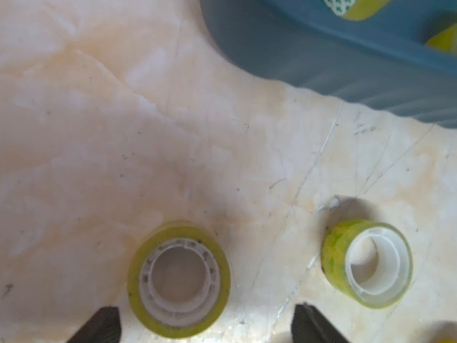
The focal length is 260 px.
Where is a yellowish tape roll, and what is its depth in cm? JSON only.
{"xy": [179, 276], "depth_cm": 12.8}
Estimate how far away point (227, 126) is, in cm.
13.6
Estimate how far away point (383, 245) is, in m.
0.137
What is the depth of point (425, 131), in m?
0.155
